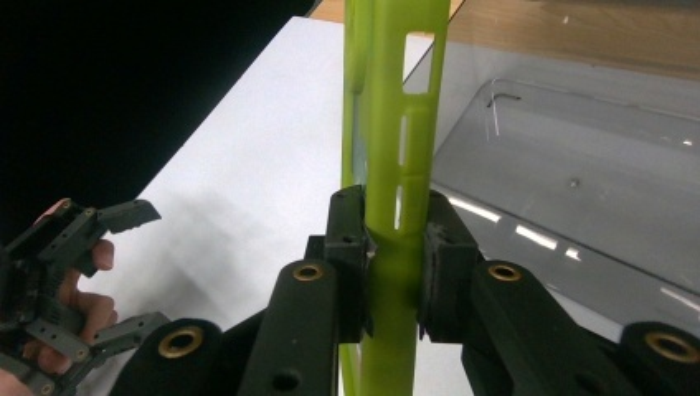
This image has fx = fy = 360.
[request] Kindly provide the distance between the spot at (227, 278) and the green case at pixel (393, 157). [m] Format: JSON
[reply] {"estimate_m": 0.313}
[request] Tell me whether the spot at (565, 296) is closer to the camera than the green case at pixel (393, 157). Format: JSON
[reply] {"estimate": false}
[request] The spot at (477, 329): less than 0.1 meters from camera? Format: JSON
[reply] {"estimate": true}
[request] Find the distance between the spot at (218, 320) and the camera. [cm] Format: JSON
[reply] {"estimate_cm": 33.1}
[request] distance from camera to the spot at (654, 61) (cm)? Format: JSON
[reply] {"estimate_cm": 30.7}
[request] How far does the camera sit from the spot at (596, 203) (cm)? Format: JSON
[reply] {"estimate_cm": 26.0}
